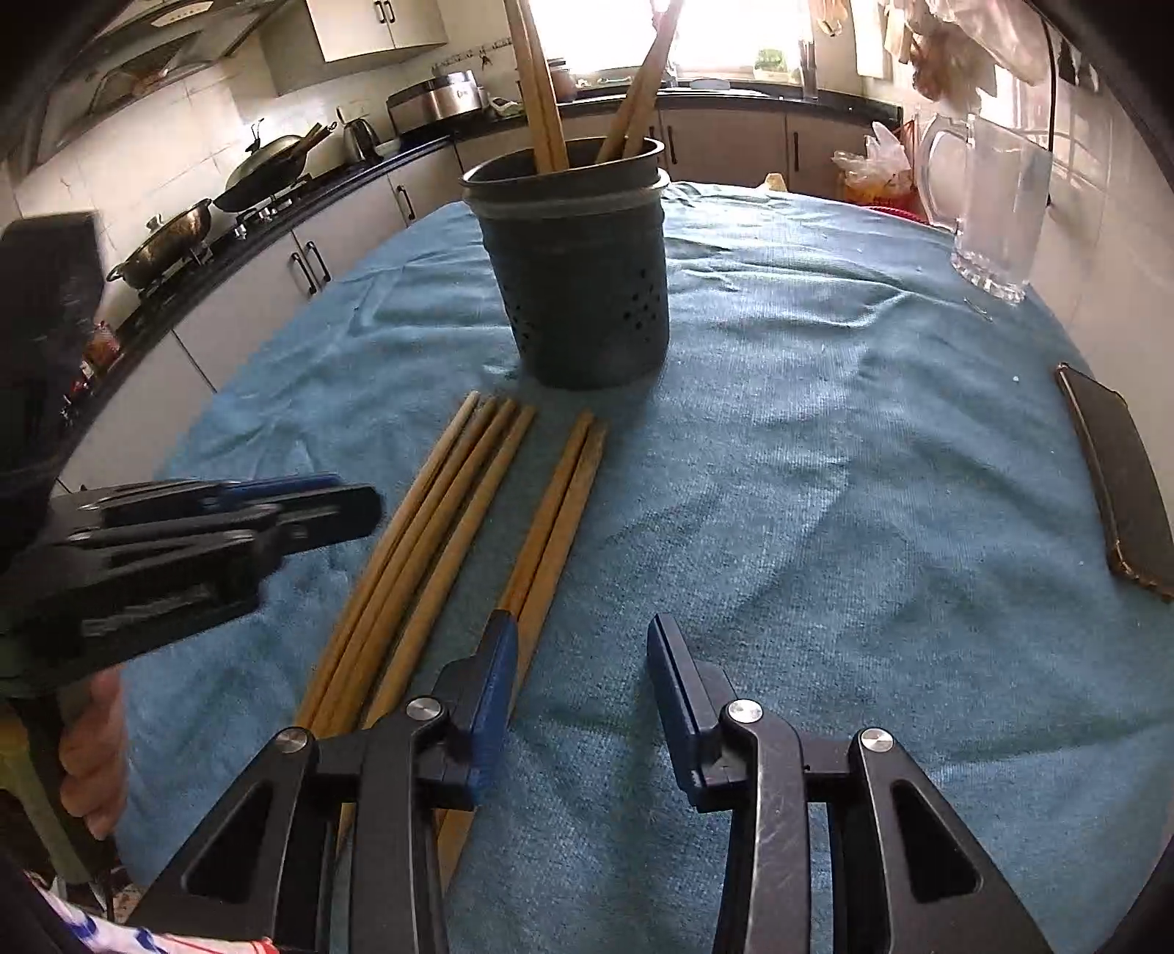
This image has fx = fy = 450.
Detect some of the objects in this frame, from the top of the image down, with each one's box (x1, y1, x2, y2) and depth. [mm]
1. dark gray plastic cup: [462, 138, 669, 390]; 145 mm
2. wooden chopstick: [307, 398, 495, 738]; 197 mm
3. wooden chopstick: [316, 399, 516, 736]; 124 mm
4. wooden chopstick: [364, 406, 536, 728]; 129 mm
5. wooden chopstick: [497, 410, 594, 619]; 144 mm
6. wooden chopstick: [437, 422, 607, 889]; 100 mm

